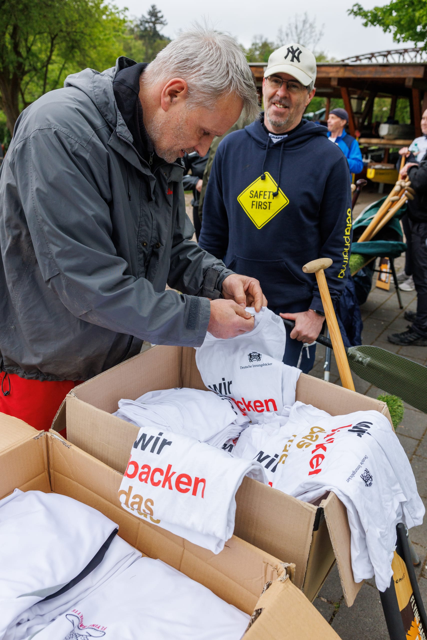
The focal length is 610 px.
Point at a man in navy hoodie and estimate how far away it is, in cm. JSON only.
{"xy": [284, 201], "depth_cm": 206.4}
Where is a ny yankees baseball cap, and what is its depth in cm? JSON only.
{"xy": [292, 63], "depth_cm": 202.7}
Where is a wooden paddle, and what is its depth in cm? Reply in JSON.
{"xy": [331, 319], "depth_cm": 173.9}
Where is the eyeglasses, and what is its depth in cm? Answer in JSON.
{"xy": [289, 83], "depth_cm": 206.2}
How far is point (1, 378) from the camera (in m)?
1.629
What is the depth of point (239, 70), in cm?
141.6
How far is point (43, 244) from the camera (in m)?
1.322
